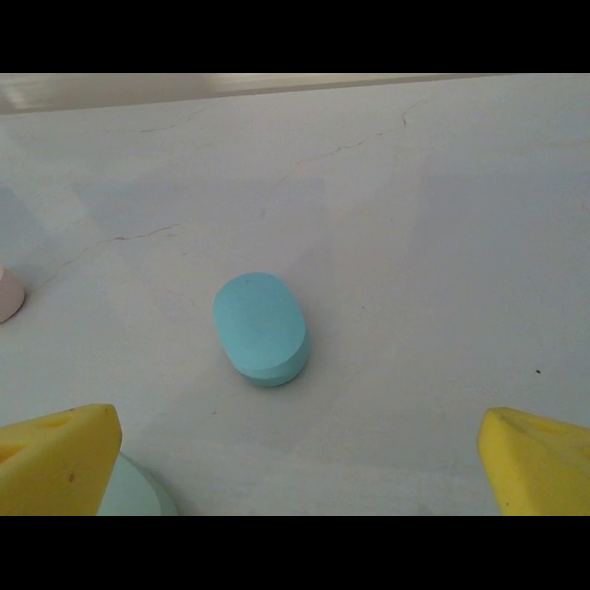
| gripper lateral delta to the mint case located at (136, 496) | Left by 61 millimetres |
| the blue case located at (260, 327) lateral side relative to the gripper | Left |
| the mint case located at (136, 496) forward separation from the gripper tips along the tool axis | 18 millimetres |
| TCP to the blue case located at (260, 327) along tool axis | 74 millimetres |
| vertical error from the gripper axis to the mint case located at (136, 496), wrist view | Down by 57 millimetres |
